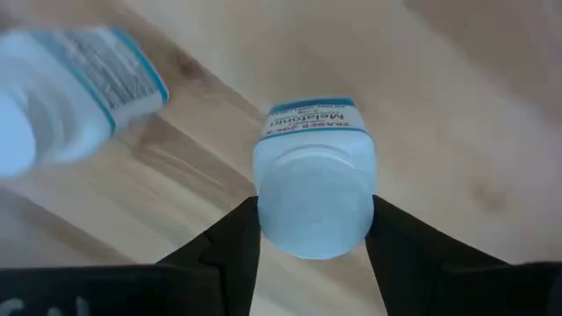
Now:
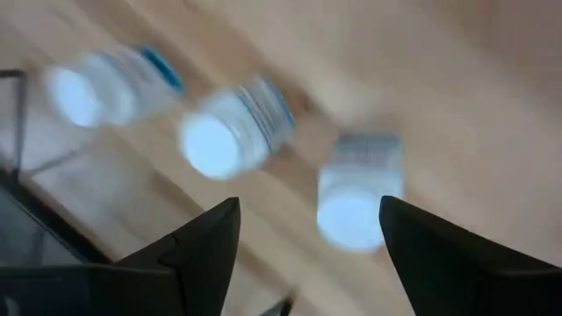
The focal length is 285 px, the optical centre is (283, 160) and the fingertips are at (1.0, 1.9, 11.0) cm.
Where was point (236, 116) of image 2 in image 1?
[29, 68]
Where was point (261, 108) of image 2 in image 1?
[91, 60]
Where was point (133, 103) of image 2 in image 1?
out of view
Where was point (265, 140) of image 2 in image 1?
[101, 108]
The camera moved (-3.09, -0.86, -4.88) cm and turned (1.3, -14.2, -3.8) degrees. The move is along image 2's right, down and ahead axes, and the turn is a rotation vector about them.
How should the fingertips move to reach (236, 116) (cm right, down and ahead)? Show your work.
Same point in image 1: (29, 68)
Lens distortion: small
Corrected for the turn = (29, 68) rotated by (-1.3, 14.2, 3.8) degrees = (141, 77)
Shift in x = 141 - 236 = -95 px
Pixels from centre = 141 - 283 = -142 px
Depth = (focal length * move right - pixels from centre * move ahead) / shift = (285 * (-3.09) - (-142) * (-4.88)) / (-95) = (-880.65 - 692.96) / (-95) = -1573.61 / (-95) = 16.6 cm
Right of the camera = (x - centre x) * depth / focal length = (236 - 283) * 16.6 / 285 = -2.7 cm
Down from the camera = (y - centre y) * depth / focal length = (116 - 160) * 16.6 / 285 = -2.6 cm
From the fingertips = (right, down, depth) - fingertips = (-2.7, -2.6, 16.6) - (1.0, 1.9, 11.0) = (-3.7, -4.5, 5.6) cm
Between the fingers? no
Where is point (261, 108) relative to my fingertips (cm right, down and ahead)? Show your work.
Same point in image 1: (91, 60)
Lens distortion: small
Corrected for the turn = (91, 60) rotated by (-1.3, 14.2, 3.8) degrees = (187, 70)
Shift in x = 187 - 261 = -74 px
Pixels from centre = 187 - 283 = -96 px
Depth = (focal length * move right - pixels from centre * move ahead) / shift = (285 * (-3.09) - (-96) * (-4.88)) / (-74) = (-880.65 - 468.48) / (-74) = -1349.13 / (-74) = 18.2 cm
Right of the camera = (x - centre x) * depth / focal length = (261 - 283) * 18.2 / 285 = -1.4 cm
Down from the camera = (y - centre y) * depth / focal length = (108 - 160) * 18.2 / 285 = -3.3 cm
From the fingertips = (right, down, depth) - fingertips = (-1.4, -3.3, 18.2) - (1.0, 1.9, 11.0) = (-2.4, -5.2, 7.2) cm
Between the fingers? no
